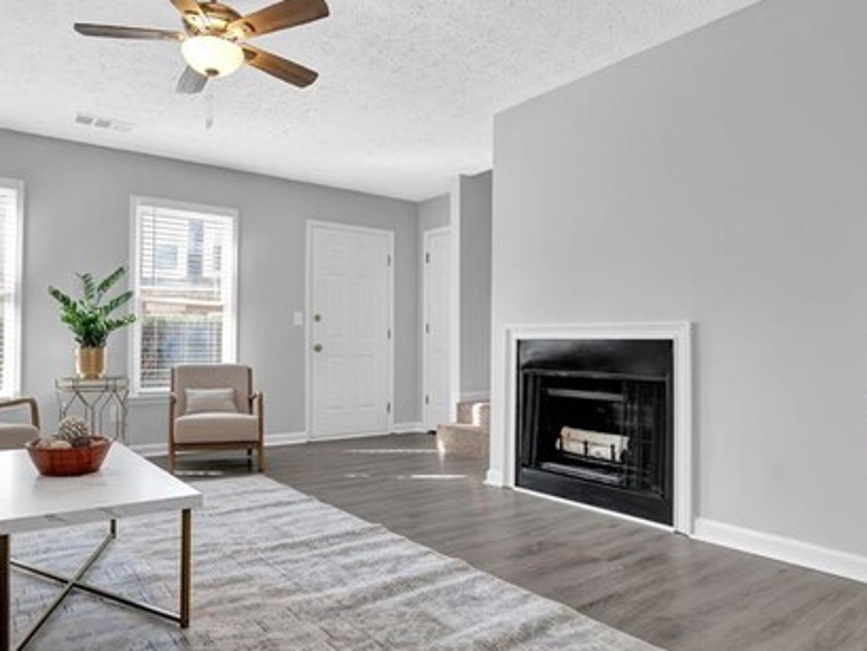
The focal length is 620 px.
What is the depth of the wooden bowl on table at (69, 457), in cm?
229.9
